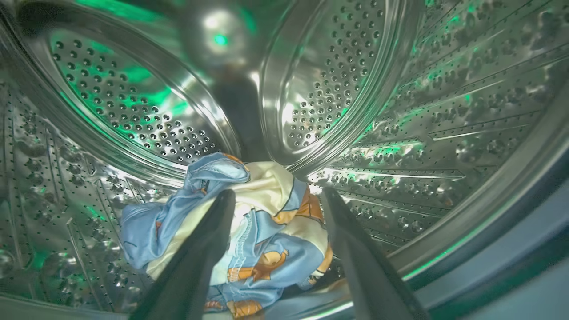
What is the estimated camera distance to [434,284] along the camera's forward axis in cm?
11.8

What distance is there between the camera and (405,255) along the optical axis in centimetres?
14.1

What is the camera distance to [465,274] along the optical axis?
0.11 m

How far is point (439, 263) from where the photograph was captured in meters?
0.12
